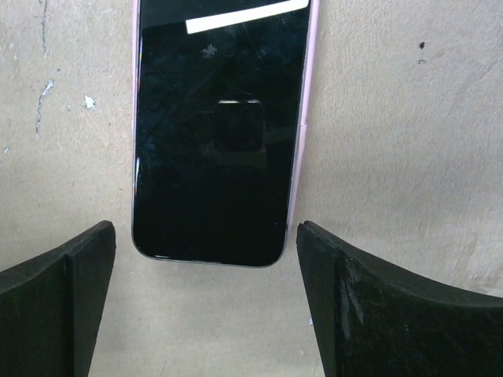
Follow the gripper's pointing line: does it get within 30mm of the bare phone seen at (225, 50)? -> no
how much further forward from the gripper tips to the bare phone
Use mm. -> about 53mm
